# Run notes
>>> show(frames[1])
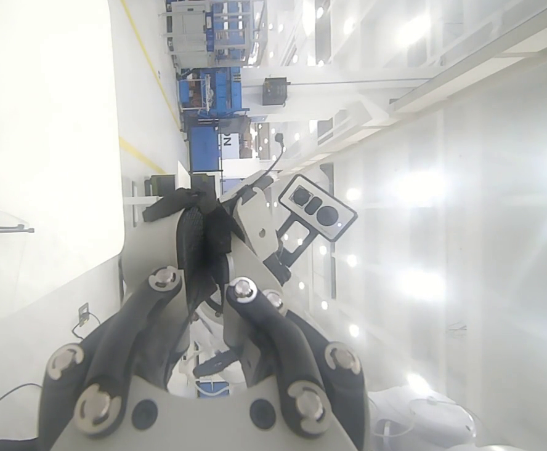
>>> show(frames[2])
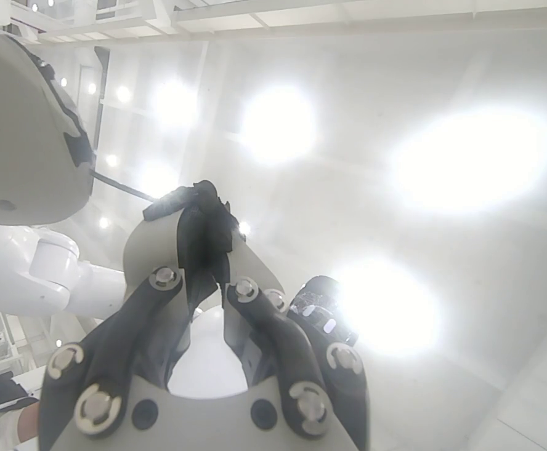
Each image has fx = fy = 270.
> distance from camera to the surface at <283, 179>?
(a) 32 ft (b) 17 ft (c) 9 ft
(b) 17 ft
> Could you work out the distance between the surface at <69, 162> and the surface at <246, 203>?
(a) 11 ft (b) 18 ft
(b) 18 ft
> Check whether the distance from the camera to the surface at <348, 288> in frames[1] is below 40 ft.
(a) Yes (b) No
(a) Yes
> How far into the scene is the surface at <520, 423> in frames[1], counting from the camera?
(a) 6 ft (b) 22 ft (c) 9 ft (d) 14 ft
(d) 14 ft
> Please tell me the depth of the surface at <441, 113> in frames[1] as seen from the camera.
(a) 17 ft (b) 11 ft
(a) 17 ft
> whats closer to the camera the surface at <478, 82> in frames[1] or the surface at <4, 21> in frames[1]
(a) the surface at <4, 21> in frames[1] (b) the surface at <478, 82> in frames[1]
(a) the surface at <4, 21> in frames[1]
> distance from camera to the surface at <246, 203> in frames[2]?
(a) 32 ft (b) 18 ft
(b) 18 ft
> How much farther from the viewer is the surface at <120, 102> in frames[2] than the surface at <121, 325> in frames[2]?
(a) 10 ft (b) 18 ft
(b) 18 ft
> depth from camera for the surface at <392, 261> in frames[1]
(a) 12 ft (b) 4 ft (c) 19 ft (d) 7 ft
(c) 19 ft
